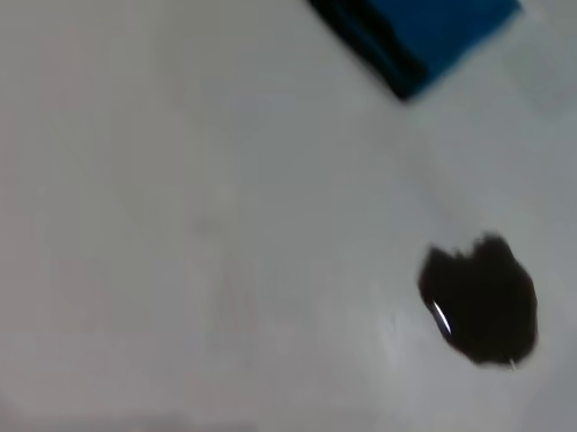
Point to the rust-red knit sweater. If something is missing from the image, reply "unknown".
unknown
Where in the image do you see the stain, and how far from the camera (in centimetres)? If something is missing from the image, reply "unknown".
(479, 300), 38.8cm
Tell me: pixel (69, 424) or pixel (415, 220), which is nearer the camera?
Pixel (69, 424).
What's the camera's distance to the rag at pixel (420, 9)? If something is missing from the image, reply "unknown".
43.9cm.
